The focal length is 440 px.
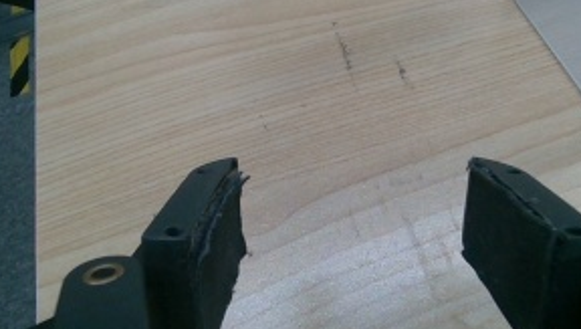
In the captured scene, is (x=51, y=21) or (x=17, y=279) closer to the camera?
(x=51, y=21)

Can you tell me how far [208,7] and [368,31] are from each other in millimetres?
83

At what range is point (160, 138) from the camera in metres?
0.197

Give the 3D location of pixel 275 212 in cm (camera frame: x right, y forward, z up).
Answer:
(-0.6, 17.2, -1.9)

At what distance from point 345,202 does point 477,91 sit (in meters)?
0.072

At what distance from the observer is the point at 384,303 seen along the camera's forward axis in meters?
0.150

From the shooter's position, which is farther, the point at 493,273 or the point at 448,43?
the point at 448,43

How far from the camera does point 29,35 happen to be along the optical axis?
44.91 inches

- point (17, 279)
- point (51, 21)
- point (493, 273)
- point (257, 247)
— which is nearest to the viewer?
point (493, 273)

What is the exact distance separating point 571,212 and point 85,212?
0.580ft

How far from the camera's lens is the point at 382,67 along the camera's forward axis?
190 millimetres

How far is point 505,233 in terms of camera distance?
84 millimetres

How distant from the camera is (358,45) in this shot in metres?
0.198

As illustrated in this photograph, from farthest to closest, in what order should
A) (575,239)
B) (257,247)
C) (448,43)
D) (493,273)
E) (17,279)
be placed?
(17,279), (448,43), (257,247), (493,273), (575,239)

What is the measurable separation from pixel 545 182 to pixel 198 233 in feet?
0.446

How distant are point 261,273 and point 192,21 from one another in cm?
13.3

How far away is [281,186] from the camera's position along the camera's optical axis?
0.176m

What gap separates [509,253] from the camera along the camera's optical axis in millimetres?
83

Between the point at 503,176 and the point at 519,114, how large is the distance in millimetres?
95

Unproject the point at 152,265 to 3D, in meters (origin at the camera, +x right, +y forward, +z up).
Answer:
(-0.022, 0.072, -0.016)

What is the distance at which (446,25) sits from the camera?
0.193 metres

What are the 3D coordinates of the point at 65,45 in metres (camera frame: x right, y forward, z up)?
(-0.117, 0.232, 0.062)

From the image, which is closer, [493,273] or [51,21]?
[493,273]
